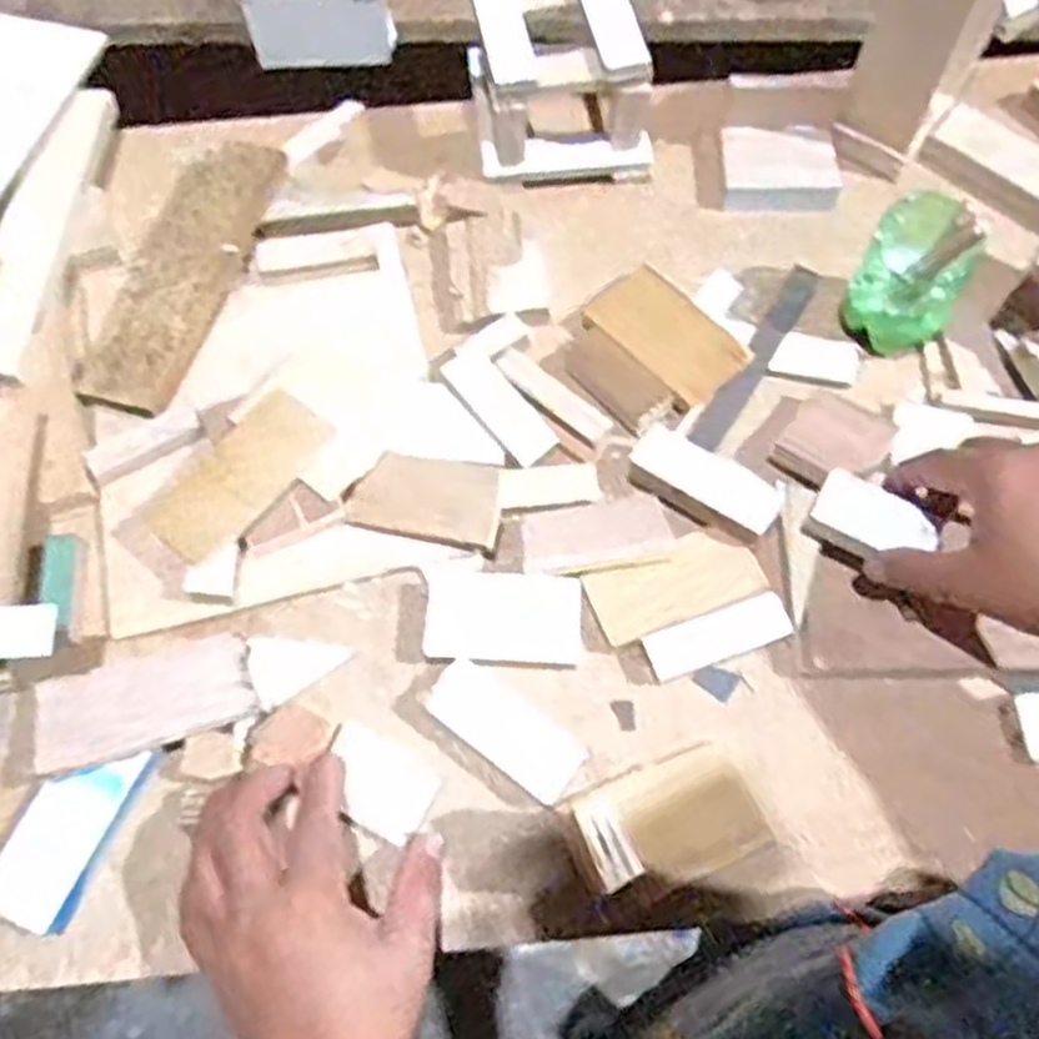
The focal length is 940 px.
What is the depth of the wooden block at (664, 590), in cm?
49.6
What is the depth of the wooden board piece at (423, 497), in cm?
50.7
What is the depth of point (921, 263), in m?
0.50
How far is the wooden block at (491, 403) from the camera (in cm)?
52.9
